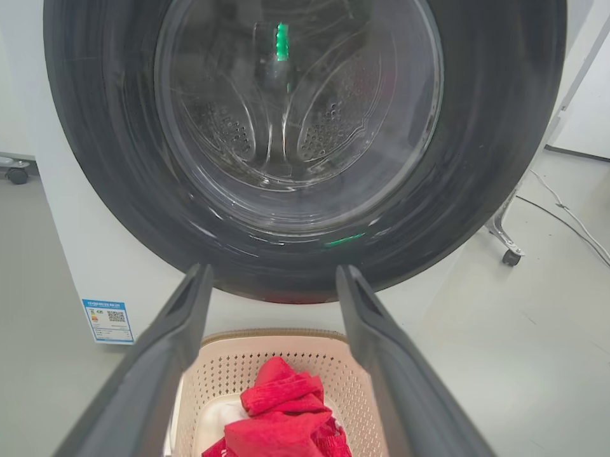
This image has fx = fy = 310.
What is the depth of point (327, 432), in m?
0.417
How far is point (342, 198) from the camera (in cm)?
40.9
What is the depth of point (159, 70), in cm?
32.8
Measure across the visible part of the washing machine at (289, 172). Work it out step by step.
True size ≈ 54.1 cm
Edge pixels: (40, 172), (523, 172)
Apparent size = 523 - 40 = 483 px
